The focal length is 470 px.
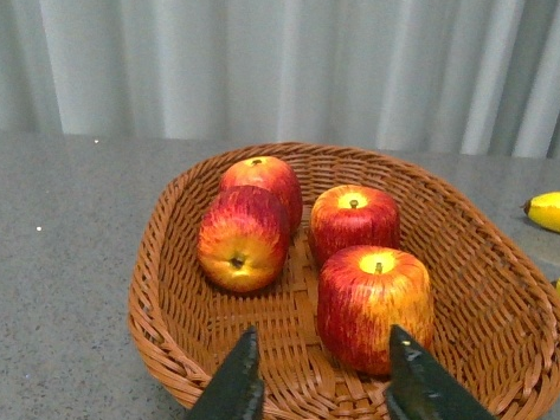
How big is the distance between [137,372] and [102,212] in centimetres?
23.1

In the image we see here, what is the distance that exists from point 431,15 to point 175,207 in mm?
446

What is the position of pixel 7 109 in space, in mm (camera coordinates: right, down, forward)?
(-400, -147, 689)

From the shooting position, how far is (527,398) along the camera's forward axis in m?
0.192

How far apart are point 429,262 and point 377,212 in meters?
0.072

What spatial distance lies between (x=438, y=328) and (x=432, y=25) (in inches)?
17.66

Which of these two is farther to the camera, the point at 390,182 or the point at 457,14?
the point at 457,14

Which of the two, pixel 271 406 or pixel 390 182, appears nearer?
pixel 271 406

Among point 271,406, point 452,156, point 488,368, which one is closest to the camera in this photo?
point 271,406

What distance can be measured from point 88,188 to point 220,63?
0.871ft

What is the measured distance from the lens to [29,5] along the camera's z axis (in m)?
0.636

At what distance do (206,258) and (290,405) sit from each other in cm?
11.3

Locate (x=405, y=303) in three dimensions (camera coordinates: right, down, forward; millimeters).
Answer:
(64, 48, 240)

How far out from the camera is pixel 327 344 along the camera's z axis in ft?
0.871

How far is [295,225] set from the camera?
0.394 meters

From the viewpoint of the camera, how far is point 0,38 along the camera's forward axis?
2.147 feet

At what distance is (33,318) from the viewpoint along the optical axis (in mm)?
322

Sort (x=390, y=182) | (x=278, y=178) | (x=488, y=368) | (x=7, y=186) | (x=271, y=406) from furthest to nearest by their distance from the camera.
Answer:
1. (x=7, y=186)
2. (x=390, y=182)
3. (x=278, y=178)
4. (x=488, y=368)
5. (x=271, y=406)

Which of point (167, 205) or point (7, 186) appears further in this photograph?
point (7, 186)

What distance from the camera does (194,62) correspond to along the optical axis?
646 mm

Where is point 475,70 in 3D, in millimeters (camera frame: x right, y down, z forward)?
(263, -187, 647)

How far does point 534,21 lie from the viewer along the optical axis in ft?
2.044

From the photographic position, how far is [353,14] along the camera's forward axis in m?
0.639
